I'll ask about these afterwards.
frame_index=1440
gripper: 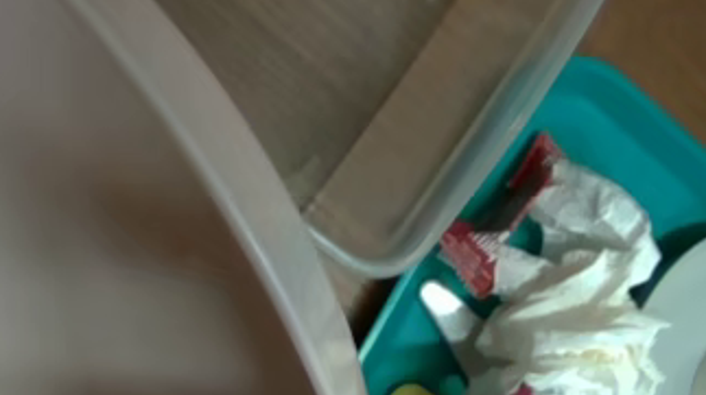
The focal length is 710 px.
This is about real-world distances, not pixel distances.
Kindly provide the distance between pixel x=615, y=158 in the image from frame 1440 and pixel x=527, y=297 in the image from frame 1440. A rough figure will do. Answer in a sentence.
Between pixel x=615, y=158 in the image from frame 1440 and pixel x=527, y=297 in the image from frame 1440, the distance is 99 millimeters.
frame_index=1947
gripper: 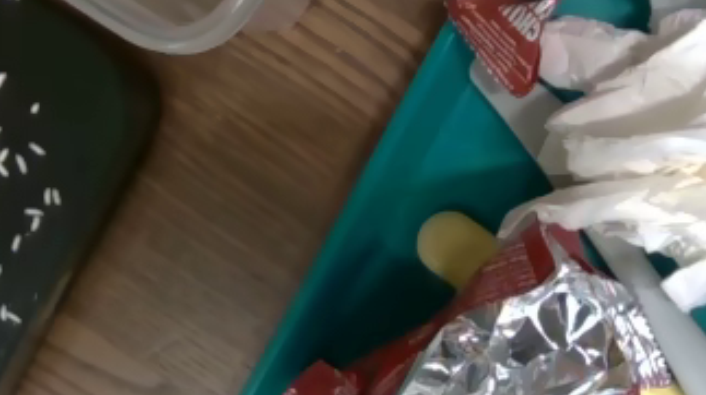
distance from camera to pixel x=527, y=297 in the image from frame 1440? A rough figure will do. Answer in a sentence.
Pixel x=527, y=297 in the image from frame 1440 is at a depth of 294 millimeters.
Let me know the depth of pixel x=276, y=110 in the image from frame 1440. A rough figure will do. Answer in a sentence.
The range from the camera to pixel x=276, y=110 in the image from frame 1440 is 291 millimeters.
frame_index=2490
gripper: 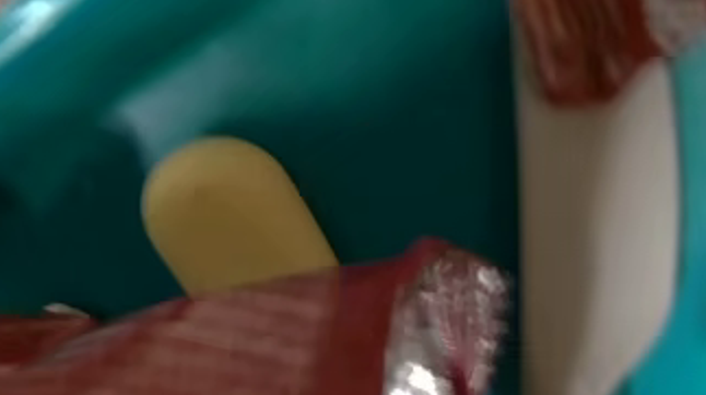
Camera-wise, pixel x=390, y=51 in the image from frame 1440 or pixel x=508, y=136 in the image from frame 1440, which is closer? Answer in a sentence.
Of pixel x=390, y=51 in the image from frame 1440 and pixel x=508, y=136 in the image from frame 1440, the lower depth value goes to pixel x=508, y=136 in the image from frame 1440.
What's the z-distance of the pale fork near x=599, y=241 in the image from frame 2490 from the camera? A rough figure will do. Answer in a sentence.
The pale fork near x=599, y=241 in the image from frame 2490 appears at a camera distance of 97 millimeters.
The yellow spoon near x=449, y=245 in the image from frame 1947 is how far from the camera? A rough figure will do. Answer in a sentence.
The image puts the yellow spoon near x=449, y=245 in the image from frame 1947 at a depth of 242 millimeters.
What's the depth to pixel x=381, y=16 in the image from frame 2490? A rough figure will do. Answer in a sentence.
Pixel x=381, y=16 in the image from frame 2490 sits 93 millimeters from the camera.
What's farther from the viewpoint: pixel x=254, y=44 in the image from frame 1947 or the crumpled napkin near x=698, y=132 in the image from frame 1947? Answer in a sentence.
Given pixel x=254, y=44 in the image from frame 1947 and the crumpled napkin near x=698, y=132 in the image from frame 1947, the farther one from the lens is pixel x=254, y=44 in the image from frame 1947.
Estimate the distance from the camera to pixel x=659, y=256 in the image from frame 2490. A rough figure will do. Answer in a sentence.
Pixel x=659, y=256 in the image from frame 2490 has a depth from the camera of 99 millimeters.
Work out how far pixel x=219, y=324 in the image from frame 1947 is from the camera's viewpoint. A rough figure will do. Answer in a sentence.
The camera sees pixel x=219, y=324 in the image from frame 1947 at a depth of 267 millimeters.
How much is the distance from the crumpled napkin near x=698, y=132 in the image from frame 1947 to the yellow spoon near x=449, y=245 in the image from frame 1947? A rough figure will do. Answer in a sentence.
Taking depth into account, the crumpled napkin near x=698, y=132 in the image from frame 1947 and the yellow spoon near x=449, y=245 in the image from frame 1947 are 91 millimeters apart.
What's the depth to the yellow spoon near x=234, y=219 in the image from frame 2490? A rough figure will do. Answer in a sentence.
The yellow spoon near x=234, y=219 in the image from frame 2490 has a depth from the camera of 104 millimeters.
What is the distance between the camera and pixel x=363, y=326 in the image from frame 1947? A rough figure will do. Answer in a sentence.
From the lens, pixel x=363, y=326 in the image from frame 1947 is about 256 millimeters away.
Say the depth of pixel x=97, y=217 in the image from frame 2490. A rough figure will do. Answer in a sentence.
Relative to the camera, pixel x=97, y=217 in the image from frame 2490 sits at a depth of 115 millimeters.
